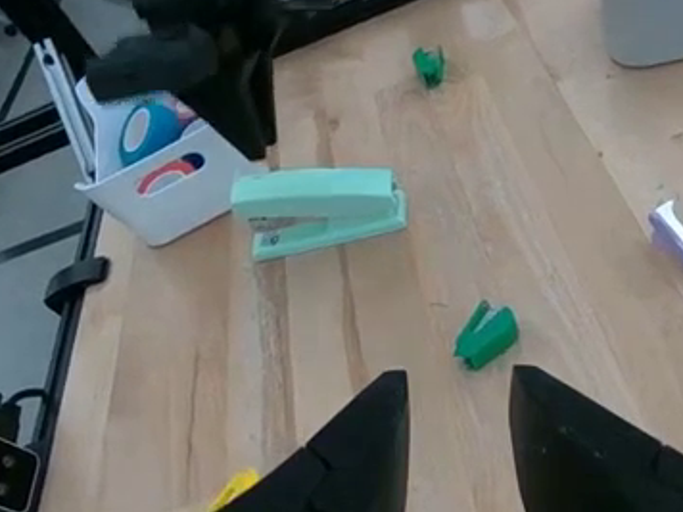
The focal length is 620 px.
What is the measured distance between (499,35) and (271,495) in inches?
21.67

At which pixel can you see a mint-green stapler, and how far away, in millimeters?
(321, 209), 432 millimeters

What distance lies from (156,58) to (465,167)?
246 millimetres

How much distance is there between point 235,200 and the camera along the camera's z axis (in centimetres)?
43.5

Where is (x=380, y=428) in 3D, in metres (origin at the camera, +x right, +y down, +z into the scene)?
(0.005, 0.022, 0.078)

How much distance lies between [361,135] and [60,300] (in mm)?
292

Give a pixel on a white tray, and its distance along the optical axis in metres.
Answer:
(158, 202), 0.510 metres

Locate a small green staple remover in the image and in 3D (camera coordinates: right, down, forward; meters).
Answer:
[488,332], at (0.082, 0.043, 0.341)

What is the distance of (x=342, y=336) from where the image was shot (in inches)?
15.83

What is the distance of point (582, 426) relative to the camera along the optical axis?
7.7 cm

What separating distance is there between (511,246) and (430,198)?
0.263ft

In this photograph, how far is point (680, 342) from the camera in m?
0.309

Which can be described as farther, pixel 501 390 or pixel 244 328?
pixel 244 328

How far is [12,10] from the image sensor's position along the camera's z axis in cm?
61.3

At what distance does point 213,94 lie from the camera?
350 millimetres

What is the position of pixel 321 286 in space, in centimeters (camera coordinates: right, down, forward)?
(-1.3, 2.2, 43.7)

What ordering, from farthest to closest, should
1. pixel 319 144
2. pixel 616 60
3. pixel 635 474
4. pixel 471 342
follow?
pixel 319 144 → pixel 616 60 → pixel 471 342 → pixel 635 474

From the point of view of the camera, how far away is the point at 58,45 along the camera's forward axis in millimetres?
640

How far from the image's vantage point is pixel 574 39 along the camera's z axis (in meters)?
0.503

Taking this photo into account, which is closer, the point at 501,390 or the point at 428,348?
the point at 501,390
